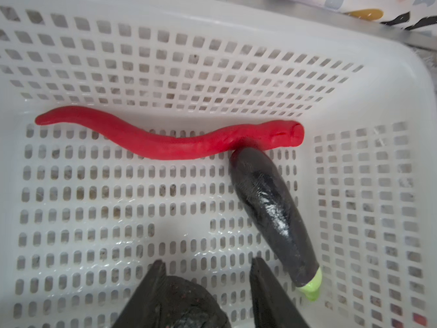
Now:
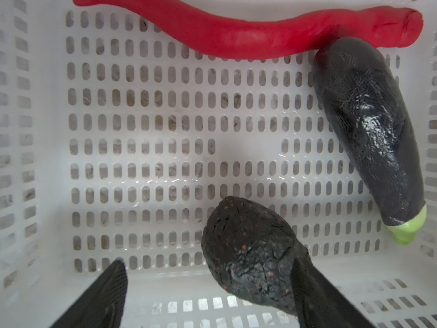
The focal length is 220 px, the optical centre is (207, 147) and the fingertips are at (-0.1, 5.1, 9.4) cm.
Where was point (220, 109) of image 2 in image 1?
[159, 198]
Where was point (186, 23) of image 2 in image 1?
[129, 137]
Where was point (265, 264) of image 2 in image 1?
out of view
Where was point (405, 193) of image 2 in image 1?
[300, 261]
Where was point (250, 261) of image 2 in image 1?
out of view
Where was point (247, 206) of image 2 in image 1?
[174, 288]
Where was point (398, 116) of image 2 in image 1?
[285, 207]
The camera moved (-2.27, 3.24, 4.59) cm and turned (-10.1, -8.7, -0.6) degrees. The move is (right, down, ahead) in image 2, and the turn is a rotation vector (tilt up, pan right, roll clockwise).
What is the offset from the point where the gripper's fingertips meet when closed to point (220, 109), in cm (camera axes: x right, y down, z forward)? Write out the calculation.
In image 1: (159, 198)
Lens distortion: small, but non-square pixels can throw off triangulation
Depth: about 16.1 cm
Right of the camera: about 0.9 cm
Down from the camera: about -2.6 cm
From the fingertips = (right, down, depth) - fingertips = (0.9, -2.6, 16.1) - (-0.1, 5.1, 9.4) = (1.0, -7.7, 6.7) cm
Between the fingers? no
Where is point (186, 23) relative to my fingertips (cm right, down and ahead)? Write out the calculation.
In image 1: (129, 137)
Lens distortion: small, but non-square pixels can throw off triangulation
Depth: about 13.9 cm
Right of the camera: about -1.4 cm
Down from the camera: about -7.3 cm
From the fingertips = (right, down, depth) - fingertips = (-1.4, -7.3, 13.9) - (-0.1, 5.1, 9.4) = (-1.3, -12.4, 4.5) cm
Between the fingers? no
